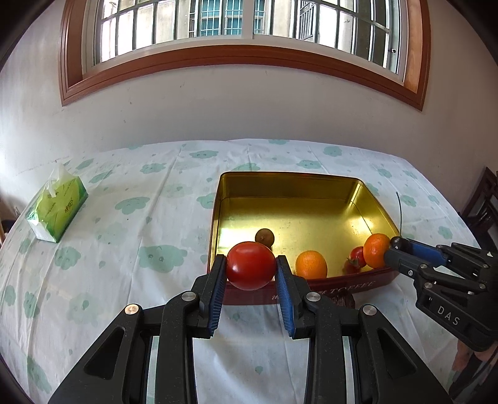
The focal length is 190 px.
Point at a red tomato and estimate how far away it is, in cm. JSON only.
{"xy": [251, 266], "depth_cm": 10.2}
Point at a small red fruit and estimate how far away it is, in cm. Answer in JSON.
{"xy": [358, 257], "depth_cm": 20.3}
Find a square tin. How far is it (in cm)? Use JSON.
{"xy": [280, 186], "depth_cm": 30.0}
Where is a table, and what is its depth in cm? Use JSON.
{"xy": [124, 249], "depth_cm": 21.8}
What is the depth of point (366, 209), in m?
0.275
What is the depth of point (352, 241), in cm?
24.9
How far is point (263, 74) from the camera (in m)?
0.480
